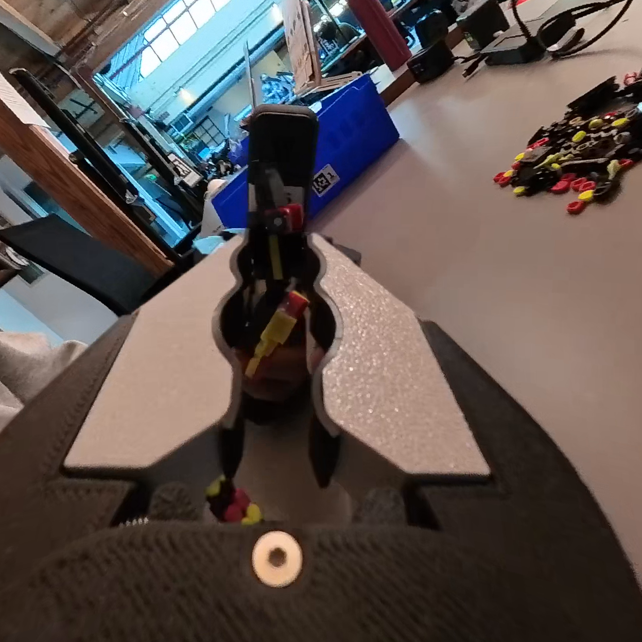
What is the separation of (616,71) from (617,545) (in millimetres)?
401

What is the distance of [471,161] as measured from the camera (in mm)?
384

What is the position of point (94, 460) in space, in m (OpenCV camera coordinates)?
(-0.036, 0.021, 0.064)

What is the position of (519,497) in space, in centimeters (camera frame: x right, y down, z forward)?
(2.8, 2.5, 6.7)

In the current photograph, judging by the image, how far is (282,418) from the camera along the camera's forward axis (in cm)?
28.6

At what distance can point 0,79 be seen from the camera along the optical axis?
161.5 cm

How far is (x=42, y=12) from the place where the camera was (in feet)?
13.593

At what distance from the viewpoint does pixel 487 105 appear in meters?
0.459

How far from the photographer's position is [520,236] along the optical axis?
262 mm

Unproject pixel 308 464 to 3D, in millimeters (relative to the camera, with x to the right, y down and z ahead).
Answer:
(-9, 77, 239)

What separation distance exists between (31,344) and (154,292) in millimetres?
673

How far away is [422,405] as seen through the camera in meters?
0.078

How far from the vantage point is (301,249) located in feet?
0.468

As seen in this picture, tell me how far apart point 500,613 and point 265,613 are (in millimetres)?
26

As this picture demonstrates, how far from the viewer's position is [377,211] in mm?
443
